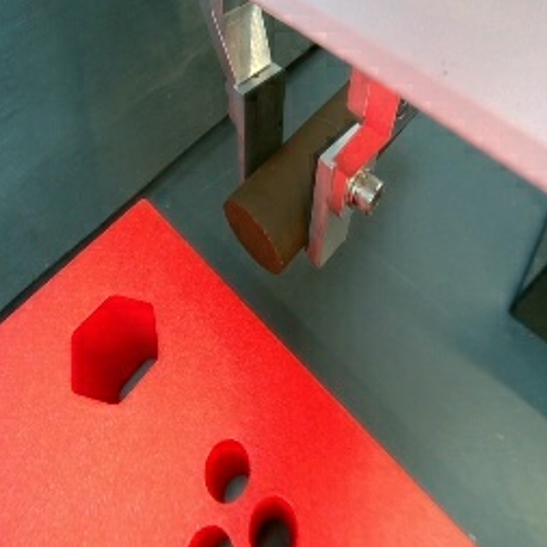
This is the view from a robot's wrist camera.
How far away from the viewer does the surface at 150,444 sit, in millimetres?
114 mm

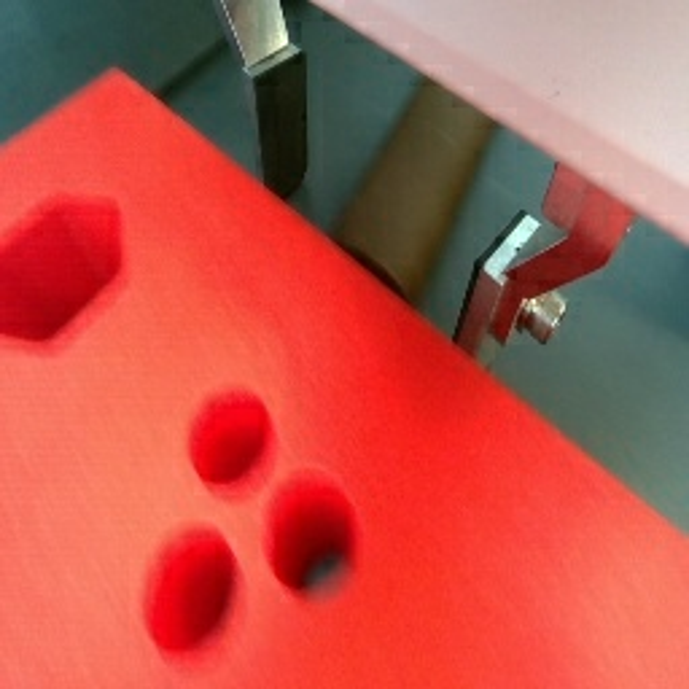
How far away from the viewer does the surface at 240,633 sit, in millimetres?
64 mm

